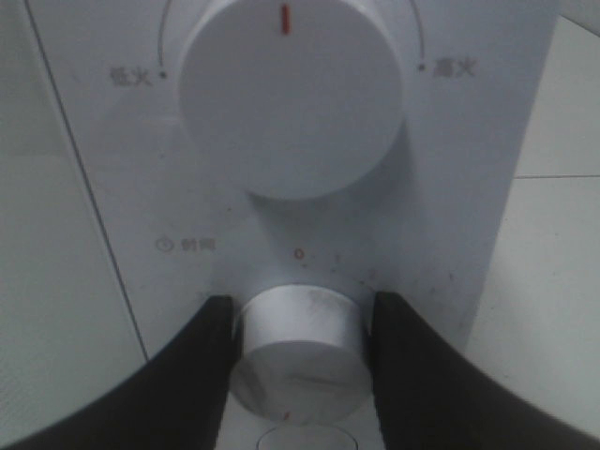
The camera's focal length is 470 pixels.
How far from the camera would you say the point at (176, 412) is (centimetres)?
7.0 cm.

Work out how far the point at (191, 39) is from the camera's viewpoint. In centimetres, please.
7.2 cm.

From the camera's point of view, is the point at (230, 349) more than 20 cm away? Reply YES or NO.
NO.

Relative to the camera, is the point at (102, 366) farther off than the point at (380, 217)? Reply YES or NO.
YES.

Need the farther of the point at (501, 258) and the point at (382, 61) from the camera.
The point at (501, 258).

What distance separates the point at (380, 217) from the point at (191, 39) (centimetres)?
5.9 cm.

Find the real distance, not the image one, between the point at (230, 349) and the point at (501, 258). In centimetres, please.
26.2 cm.

